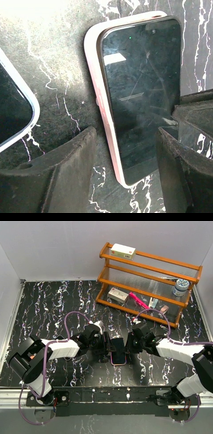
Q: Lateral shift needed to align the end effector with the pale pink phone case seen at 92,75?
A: It comes to 2.0 cm left.
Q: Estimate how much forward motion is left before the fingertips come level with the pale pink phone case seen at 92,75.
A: Around 1.6 cm to go.
